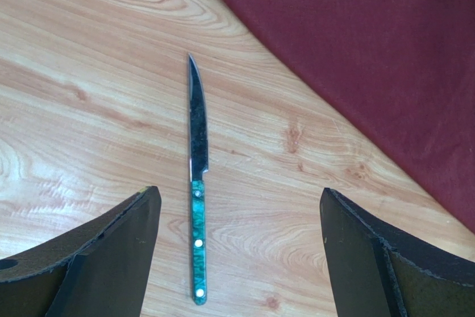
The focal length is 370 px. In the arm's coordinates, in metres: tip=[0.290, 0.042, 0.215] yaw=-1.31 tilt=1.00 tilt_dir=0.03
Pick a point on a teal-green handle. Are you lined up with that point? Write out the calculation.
Teal-green handle: at (196, 197)
Going straight down, the gripper lands at: (168, 187)
Gap right in the image ~ 0.025 m
Gap up in the image ~ -0.009 m
Image right, in the arm's axes = (cos(yaw), sin(yaw)) = (cos(-1.31), sin(-1.31)) = (0.258, -0.966)
Image up, in the arm's axes = (-sin(yaw), cos(yaw)) = (0.966, 0.258)
Move = gap right * image right + gap up * image up = 0.025 * (0.258, -0.966) + (-0.009) * (0.966, 0.258) = (-0.002, -0.026) m
Target = tip + move = (0.290, 0.042) + (-0.002, -0.026) = (0.288, 0.016) m
Length of the move = sqrt((-0.002)**2 + (-0.026)**2) = 0.026 m
Lined up (within 0.02 m)? 0.026 >= 0.02, so no
